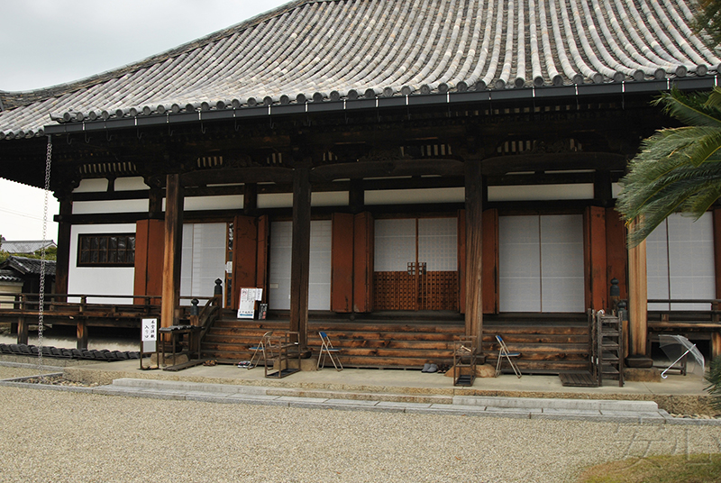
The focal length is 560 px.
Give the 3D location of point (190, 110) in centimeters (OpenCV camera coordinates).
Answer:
(-255, -196, 834)

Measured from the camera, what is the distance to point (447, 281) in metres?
11.5

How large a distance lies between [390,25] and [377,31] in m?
0.39

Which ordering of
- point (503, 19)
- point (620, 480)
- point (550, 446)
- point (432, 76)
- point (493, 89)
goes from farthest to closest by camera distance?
point (503, 19), point (432, 76), point (493, 89), point (550, 446), point (620, 480)

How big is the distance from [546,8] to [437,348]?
25.3 feet

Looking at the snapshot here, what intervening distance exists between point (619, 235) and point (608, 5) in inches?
191

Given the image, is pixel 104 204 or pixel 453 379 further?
pixel 104 204

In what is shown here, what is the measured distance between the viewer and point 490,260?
35.8 feet

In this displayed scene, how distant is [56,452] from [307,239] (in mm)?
4892

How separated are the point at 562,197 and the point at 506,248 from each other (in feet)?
4.73

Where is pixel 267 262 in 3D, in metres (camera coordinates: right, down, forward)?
(-2.02, 0.46, 12.03)

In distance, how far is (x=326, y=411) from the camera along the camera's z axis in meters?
6.97

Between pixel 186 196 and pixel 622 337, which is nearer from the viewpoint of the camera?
pixel 622 337

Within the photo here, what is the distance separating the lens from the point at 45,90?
12594mm

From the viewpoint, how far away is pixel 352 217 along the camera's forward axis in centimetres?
1144

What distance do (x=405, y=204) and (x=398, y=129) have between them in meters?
3.03

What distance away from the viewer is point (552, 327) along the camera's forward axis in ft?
30.3

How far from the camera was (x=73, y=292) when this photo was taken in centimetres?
1302

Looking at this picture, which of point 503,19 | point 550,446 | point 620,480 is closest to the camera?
point 620,480

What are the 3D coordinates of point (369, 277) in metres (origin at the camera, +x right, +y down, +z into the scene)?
(0.19, 0.73, 11.39)

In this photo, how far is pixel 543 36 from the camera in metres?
10.3

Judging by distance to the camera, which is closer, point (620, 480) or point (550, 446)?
point (620, 480)

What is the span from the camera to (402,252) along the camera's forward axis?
11.7 m
